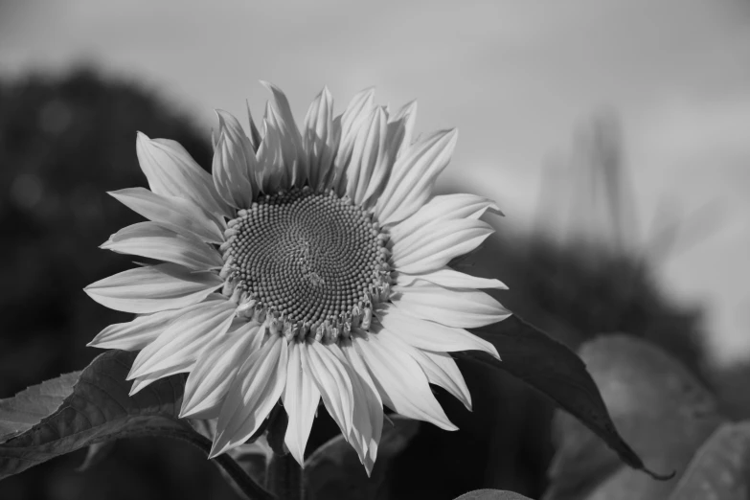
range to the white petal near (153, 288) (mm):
382
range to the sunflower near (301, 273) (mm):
422
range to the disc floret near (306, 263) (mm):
427
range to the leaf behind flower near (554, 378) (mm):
417
